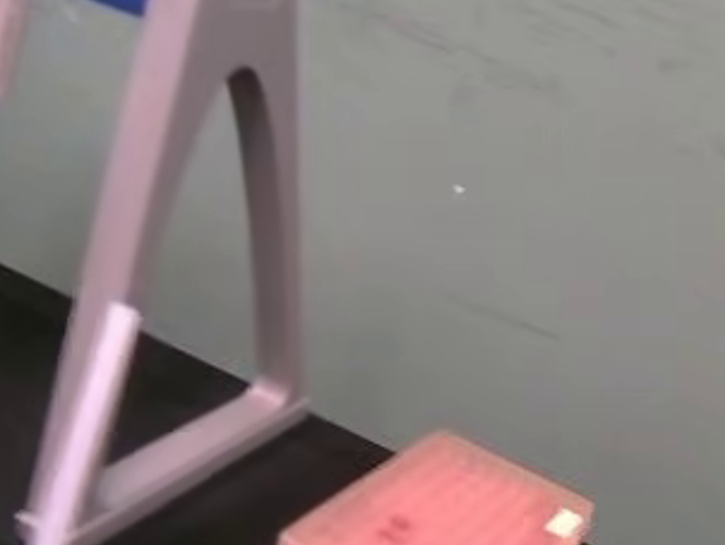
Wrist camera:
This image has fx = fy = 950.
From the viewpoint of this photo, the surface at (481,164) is 29 inches away.
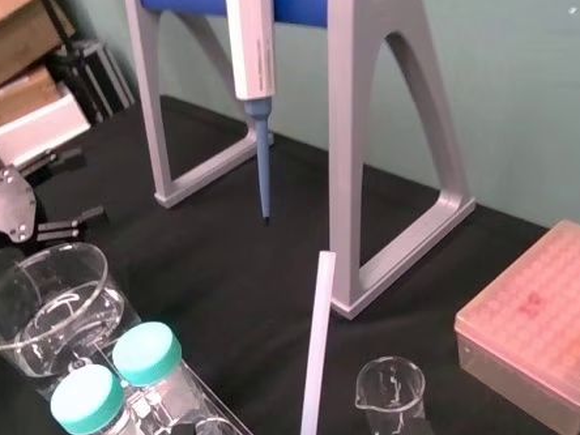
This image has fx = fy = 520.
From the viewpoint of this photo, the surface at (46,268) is 14 inches away.
